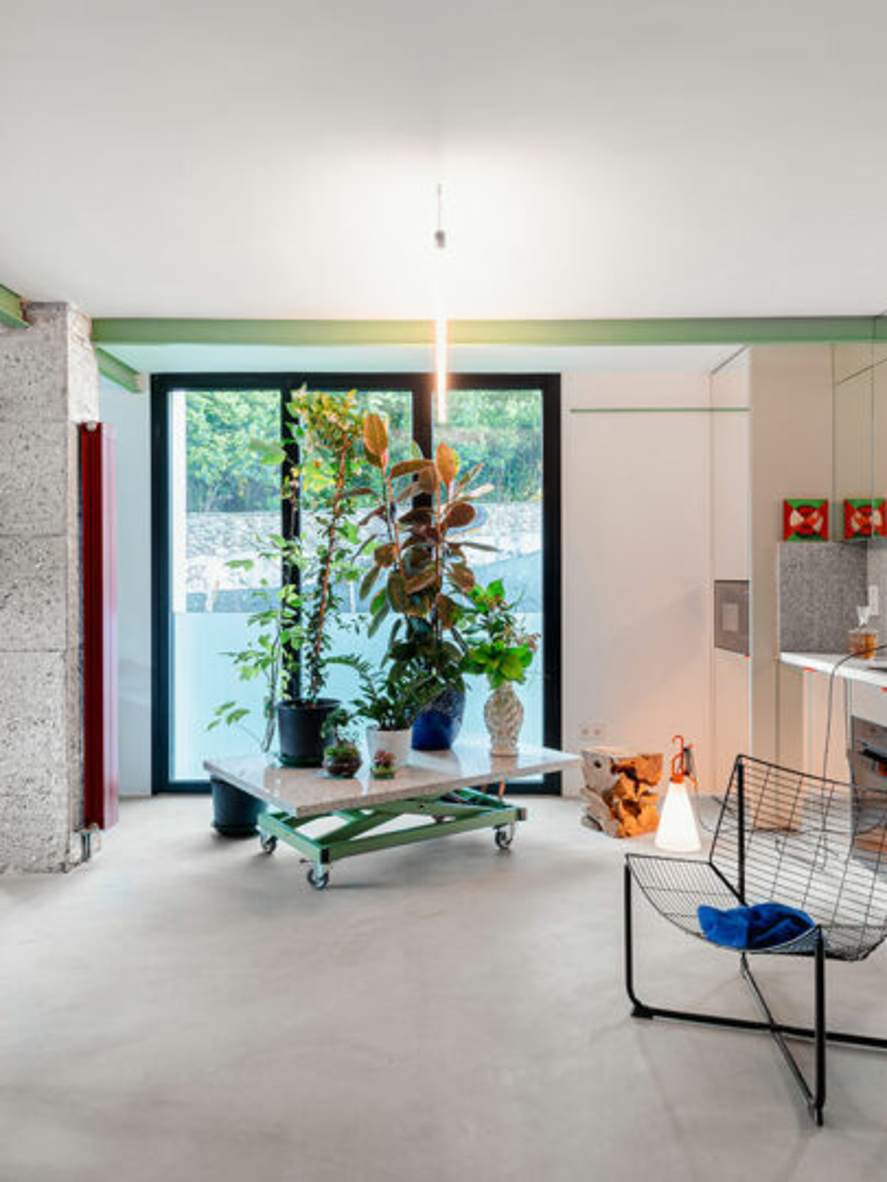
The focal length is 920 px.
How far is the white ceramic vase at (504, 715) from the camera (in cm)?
478.1
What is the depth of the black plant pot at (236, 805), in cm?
484.4
